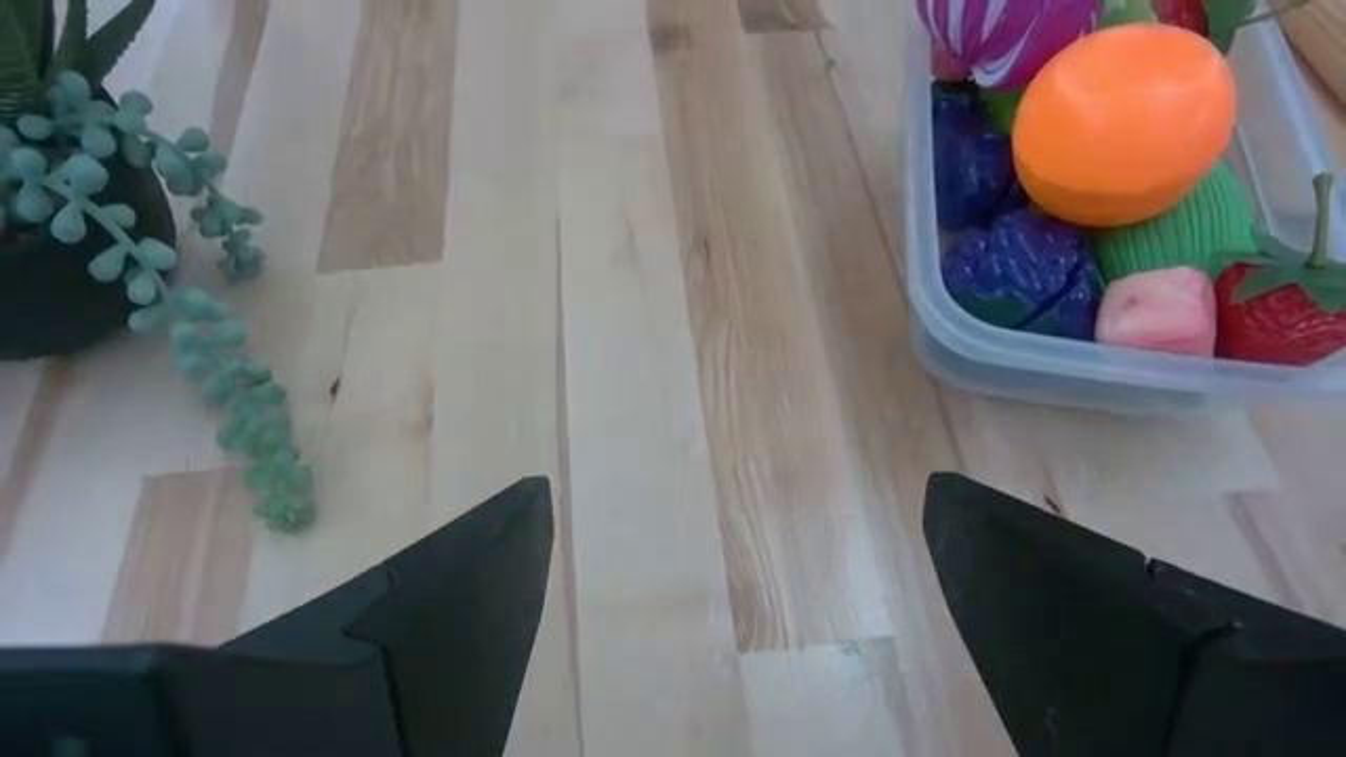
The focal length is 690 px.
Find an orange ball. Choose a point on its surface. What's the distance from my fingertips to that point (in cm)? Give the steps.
Where the fingertips would meet: pixel (742, 499), depth: about 10.9 cm
Orange ball: pixel (1128, 108), depth: about 17.0 cm
Ahead = object depth - fingertip depth = 17.0 - 10.9 = 6.1 cm
Right of the fingertips: about 10.3 cm
Down from the fingertips: about -8.8 cm
Straight-line distance = sqrt(ahead^2 + right^2 + down^2) = sqrt(6.1^2 + 10.3^2 + (-8.8)^2) = 14.9 cm
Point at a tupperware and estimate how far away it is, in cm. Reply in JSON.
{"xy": [993, 360], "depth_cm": 17.1}
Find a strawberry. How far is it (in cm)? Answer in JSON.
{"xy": [1277, 291], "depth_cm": 16.7}
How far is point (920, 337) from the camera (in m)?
0.186
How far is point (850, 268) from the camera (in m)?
0.248
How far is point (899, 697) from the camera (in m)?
0.181
